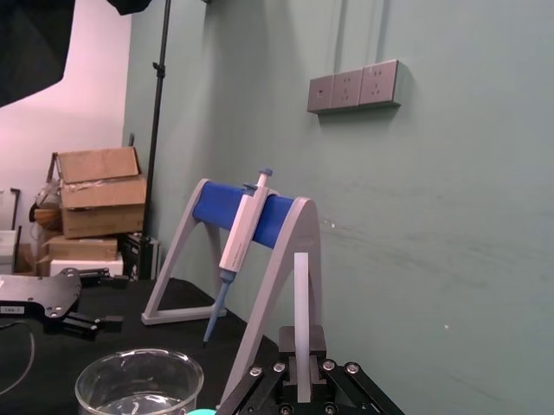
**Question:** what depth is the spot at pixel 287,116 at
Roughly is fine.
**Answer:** Roughly 102 centimetres.

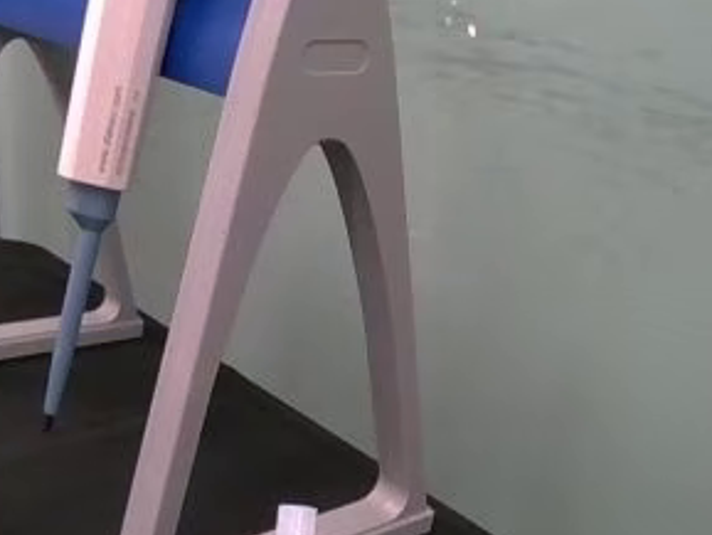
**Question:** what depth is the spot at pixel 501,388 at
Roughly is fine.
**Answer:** Roughly 81 centimetres.

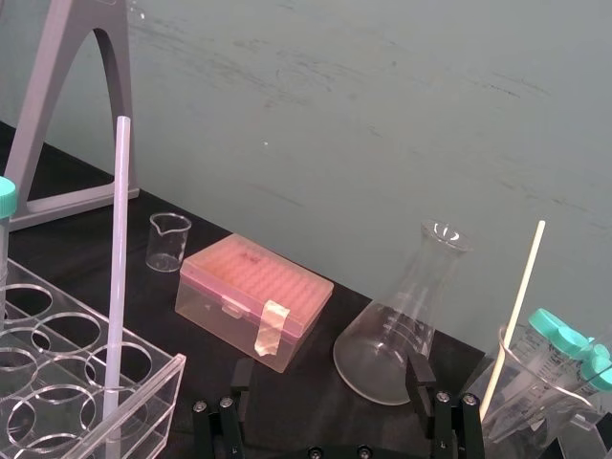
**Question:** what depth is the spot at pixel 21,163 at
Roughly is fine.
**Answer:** Roughly 34 centimetres.

